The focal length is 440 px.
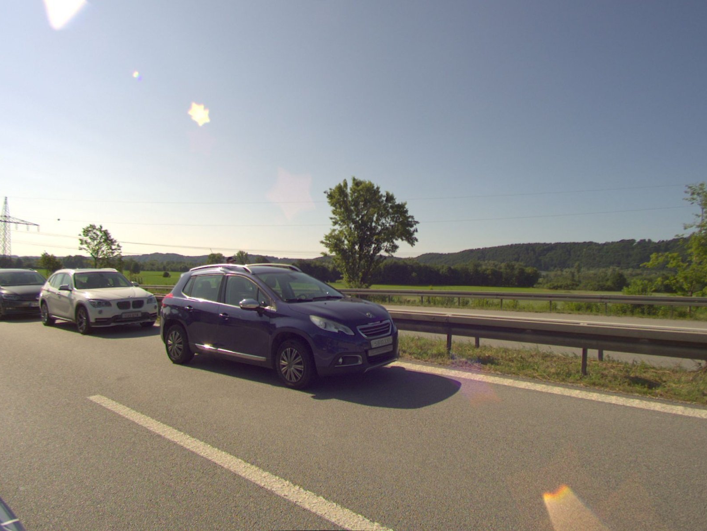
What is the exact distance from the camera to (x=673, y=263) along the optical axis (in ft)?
65.1

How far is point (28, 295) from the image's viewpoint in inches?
525

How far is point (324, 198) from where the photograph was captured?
31713 mm

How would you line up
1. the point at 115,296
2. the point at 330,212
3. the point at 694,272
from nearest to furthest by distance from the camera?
the point at 115,296, the point at 694,272, the point at 330,212

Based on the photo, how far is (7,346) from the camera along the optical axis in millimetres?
8491

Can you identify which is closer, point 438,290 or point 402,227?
point 438,290

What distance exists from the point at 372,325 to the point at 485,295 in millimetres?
15979

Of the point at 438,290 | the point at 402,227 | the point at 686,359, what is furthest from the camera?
the point at 402,227

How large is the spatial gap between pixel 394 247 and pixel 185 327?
22775 mm

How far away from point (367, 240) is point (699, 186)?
58.7 ft

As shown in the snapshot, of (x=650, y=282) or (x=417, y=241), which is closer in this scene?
(x=650, y=282)

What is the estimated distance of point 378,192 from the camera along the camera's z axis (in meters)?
31.2

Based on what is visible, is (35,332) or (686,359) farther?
(35,332)

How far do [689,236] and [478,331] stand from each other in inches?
703

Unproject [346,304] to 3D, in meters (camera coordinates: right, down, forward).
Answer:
(-0.10, 0.49, 5.83)

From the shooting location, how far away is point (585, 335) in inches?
233

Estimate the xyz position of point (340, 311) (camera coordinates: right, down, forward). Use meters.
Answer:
(-0.17, 0.56, 5.49)

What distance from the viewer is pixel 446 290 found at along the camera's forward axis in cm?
2482

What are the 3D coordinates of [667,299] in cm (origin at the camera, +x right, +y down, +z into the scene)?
(1107, 115, 1641)

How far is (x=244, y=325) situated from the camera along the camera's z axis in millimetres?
5842

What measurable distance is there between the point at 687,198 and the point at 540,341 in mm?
18947

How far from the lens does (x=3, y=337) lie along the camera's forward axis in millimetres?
9868

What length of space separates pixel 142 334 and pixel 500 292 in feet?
49.8
